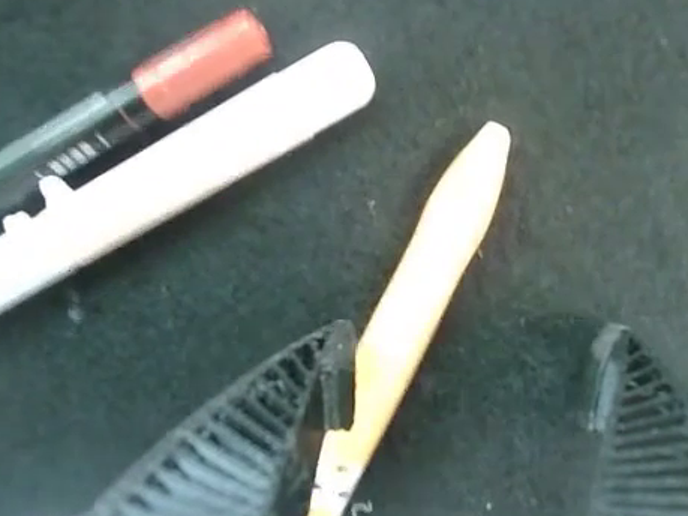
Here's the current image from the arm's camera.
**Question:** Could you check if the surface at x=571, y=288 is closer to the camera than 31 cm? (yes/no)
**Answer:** yes

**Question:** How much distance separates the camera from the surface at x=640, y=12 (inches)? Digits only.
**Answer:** 4.9

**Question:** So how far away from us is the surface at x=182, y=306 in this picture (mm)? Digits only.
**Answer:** 151

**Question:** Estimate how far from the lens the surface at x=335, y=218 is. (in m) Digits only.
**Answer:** 0.141

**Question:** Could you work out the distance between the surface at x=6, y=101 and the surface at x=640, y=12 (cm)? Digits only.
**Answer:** 13.5

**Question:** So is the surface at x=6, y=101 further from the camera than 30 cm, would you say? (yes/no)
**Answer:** no

